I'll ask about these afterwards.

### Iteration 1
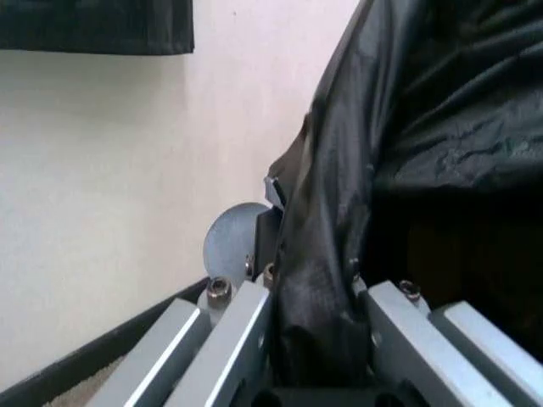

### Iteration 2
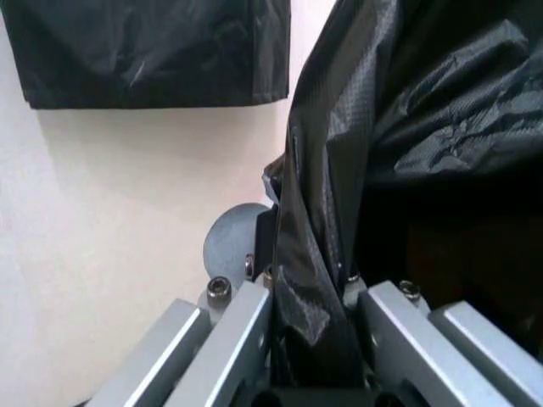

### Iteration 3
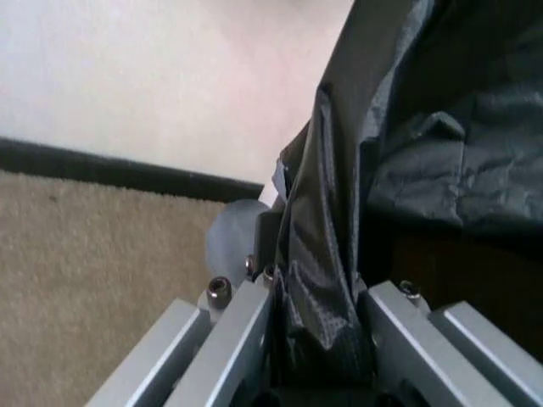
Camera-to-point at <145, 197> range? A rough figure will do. around 50 centimeters
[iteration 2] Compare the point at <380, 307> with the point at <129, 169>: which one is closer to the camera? the point at <380, 307>
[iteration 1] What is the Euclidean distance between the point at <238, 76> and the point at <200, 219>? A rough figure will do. around 20 centimeters
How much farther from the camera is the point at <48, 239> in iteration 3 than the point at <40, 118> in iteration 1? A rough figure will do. 10 centimeters
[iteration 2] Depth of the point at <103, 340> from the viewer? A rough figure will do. around 41 centimeters
